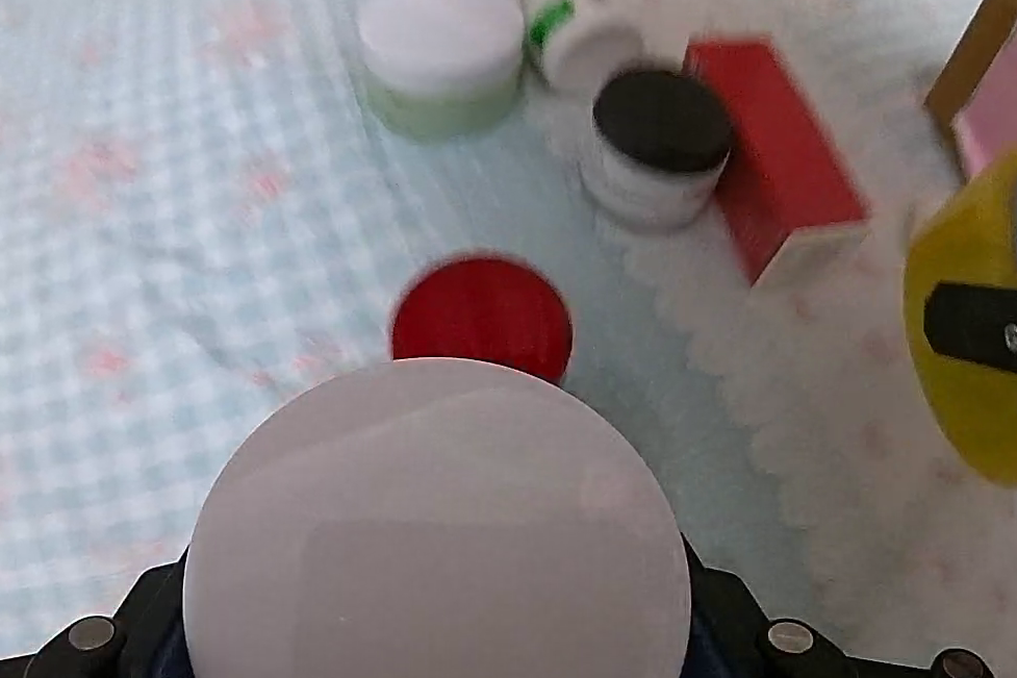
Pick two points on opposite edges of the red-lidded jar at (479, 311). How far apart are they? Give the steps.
True size: about 5.1 cm
Opposite edges: (400, 298), (572, 327)
Size in pixels = sqrt((572 - 400)^2 + (327 - 298)^2) = 174 px
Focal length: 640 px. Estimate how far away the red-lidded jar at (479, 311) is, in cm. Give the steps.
Distance = focal length * true size / size in pixels = 640 * 5.1 / 174 = 18.8 cm
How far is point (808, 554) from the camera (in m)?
0.186
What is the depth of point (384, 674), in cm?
6.9
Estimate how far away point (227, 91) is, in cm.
27.6
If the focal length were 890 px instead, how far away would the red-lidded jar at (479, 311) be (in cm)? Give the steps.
Distance = focal length * true size / size in pixels = 890 * 5.1 / 174 = 26.1 cm
